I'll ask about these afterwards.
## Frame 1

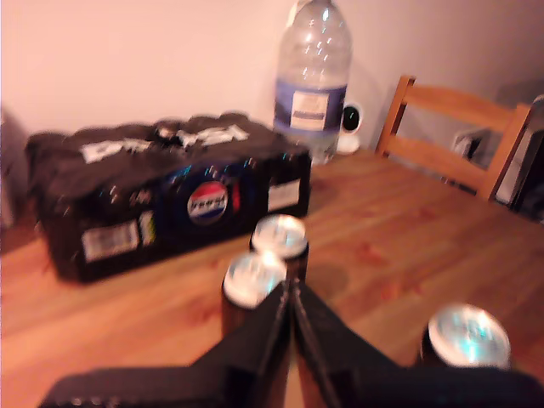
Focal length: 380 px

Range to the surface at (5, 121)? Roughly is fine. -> 595 mm
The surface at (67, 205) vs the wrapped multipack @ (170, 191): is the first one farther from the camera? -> Nope
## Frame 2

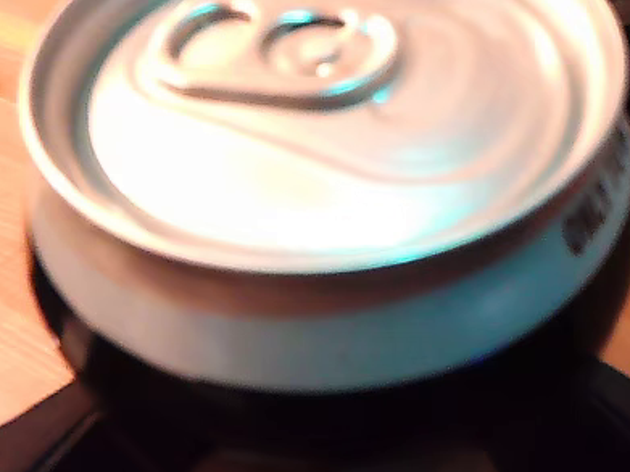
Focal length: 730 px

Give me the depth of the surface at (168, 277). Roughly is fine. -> 69 mm
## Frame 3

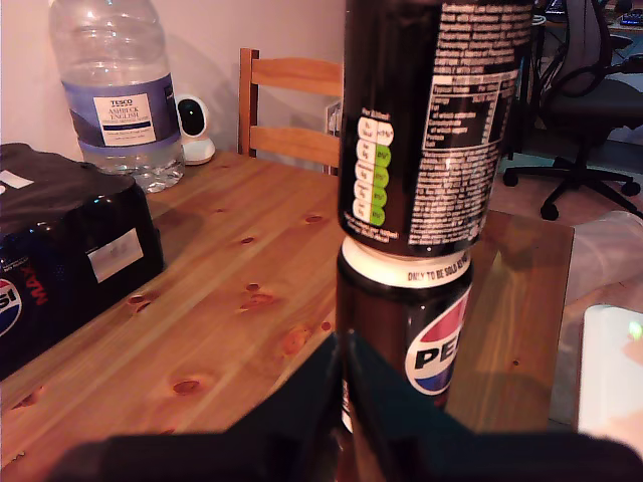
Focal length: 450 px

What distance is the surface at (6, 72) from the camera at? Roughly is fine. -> 607 mm
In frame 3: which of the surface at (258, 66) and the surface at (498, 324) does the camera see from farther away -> The surface at (258, 66)
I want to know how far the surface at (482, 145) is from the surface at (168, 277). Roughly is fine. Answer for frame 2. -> 35 mm
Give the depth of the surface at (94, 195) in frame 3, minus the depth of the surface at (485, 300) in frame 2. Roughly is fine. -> 404 mm
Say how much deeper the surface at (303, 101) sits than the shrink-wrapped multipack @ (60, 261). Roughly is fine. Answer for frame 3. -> 891 mm
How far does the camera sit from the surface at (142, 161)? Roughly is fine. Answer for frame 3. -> 699 mm
